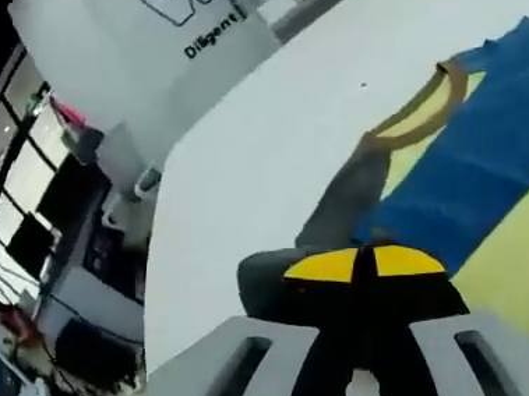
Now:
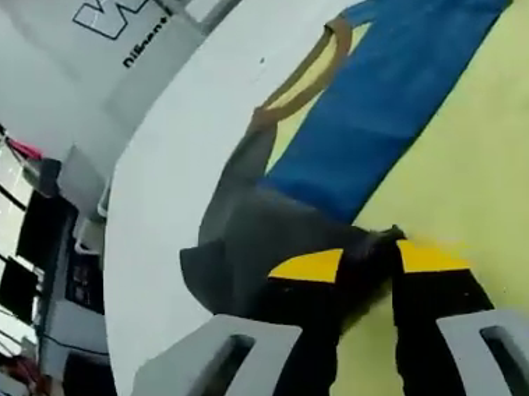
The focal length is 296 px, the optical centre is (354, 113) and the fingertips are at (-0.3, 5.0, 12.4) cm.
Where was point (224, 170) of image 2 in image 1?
[327, 189]
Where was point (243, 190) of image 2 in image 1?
[353, 211]
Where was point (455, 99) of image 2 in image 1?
out of view
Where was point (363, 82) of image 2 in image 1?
[483, 129]
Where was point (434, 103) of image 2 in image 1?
out of view
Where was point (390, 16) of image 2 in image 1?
[503, 69]
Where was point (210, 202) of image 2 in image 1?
[310, 218]
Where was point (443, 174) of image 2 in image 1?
out of view
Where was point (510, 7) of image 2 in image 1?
out of view
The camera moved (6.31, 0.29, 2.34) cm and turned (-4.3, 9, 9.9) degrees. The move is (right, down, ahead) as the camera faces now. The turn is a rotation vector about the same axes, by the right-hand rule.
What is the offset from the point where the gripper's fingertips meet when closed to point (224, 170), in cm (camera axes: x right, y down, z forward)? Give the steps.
In image 1: (327, 189)
Lens distortion: too large to triangulate
Depth by eye: about 25.7 cm
Right of the camera: about -12.3 cm
Down from the camera: about 5.4 cm
From the fingertips = (right, down, depth) - fingertips = (-12.3, 5.4, 25.7) - (-0.3, 5.0, 12.4) = (-12.0, 0.4, 13.3) cm
Would the fingertips close on that exact spot? no
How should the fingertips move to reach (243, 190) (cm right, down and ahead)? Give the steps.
In image 1: (353, 211)
Lens distortion: too large to triangulate
Depth by eye: about 22.0 cm
Right of the camera: about -8.9 cm
Down from the camera: about 6.2 cm
From the fingertips = (right, down, depth) - fingertips = (-8.9, 6.2, 22.0) - (-0.3, 5.0, 12.4) = (-8.6, 1.2, 9.6) cm
Would the fingertips close on that exact spot? no
